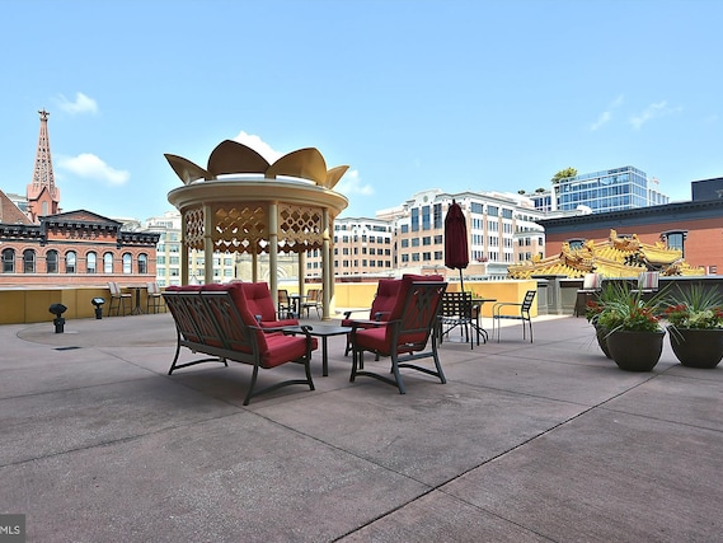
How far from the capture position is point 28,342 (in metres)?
9.12

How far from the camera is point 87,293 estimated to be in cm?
1583

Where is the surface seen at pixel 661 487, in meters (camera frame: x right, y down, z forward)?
(1.71, 1.23, 2.61)

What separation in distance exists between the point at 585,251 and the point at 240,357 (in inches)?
852

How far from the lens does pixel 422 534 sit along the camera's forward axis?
2099mm

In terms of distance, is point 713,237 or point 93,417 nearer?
point 93,417

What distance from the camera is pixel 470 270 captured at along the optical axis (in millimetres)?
68967

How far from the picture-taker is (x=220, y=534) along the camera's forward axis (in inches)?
81.6

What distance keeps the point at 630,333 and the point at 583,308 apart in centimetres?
1024

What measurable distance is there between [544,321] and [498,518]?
12489 millimetres

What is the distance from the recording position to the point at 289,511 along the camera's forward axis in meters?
2.30

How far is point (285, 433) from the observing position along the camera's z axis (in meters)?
3.52

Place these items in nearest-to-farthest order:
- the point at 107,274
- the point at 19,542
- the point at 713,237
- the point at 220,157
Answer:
the point at 19,542
the point at 220,157
the point at 713,237
the point at 107,274

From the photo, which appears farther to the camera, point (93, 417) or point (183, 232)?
point (183, 232)

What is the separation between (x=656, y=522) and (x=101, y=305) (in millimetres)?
17529

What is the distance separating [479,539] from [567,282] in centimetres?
1605

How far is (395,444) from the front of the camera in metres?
3.28

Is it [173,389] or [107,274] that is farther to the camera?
[107,274]

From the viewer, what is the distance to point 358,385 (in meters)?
5.21

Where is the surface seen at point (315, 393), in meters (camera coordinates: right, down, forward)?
(-0.50, 1.33, 4.82)

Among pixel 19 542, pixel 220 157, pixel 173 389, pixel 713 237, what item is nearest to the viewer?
pixel 19 542

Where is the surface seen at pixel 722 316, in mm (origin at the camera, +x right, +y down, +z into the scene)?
(4927, 608, 6287)

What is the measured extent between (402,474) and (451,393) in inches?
86.7
